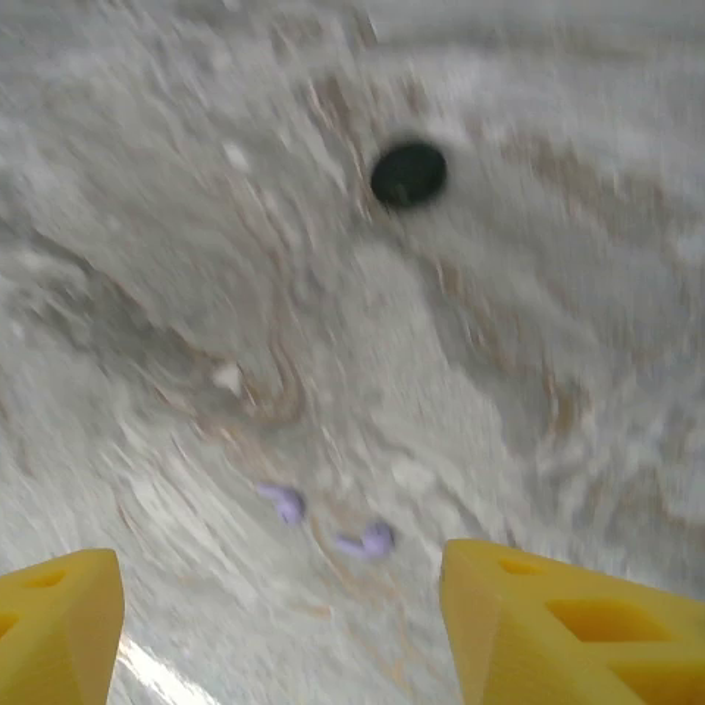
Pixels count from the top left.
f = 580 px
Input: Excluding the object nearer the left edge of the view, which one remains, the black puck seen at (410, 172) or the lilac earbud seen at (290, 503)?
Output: the black puck
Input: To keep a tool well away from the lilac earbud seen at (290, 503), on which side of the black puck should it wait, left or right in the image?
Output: right
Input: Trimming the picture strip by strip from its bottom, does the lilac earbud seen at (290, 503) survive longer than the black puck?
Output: no
